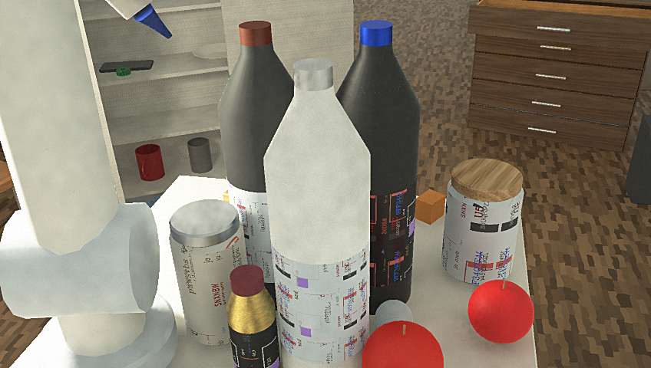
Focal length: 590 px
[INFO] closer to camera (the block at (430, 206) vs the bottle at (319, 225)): The bottle
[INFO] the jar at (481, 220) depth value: 25.3 inches
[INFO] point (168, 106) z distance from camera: 75.2 inches
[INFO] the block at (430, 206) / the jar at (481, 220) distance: 6.0 inches
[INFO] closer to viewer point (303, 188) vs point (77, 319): Point (303, 188)
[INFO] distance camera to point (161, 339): 23.1 inches
